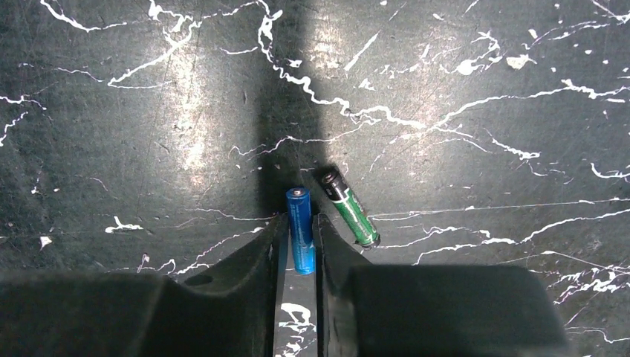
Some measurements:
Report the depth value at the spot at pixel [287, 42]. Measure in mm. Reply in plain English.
119 mm.

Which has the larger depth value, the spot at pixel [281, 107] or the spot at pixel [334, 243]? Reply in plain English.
I'd go with the spot at pixel [281, 107].

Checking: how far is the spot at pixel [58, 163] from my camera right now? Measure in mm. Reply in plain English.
The spot at pixel [58, 163] sits about 129 mm away.

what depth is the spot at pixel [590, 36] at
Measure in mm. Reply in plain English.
I'd estimate 130 mm.

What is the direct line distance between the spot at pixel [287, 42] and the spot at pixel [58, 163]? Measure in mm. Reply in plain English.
About 104 mm.

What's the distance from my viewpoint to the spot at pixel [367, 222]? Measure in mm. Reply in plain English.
151 mm, roughly.

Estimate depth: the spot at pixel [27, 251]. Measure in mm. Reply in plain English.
Looks like 145 mm.

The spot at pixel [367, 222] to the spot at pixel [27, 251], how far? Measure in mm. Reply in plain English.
Just about 156 mm.

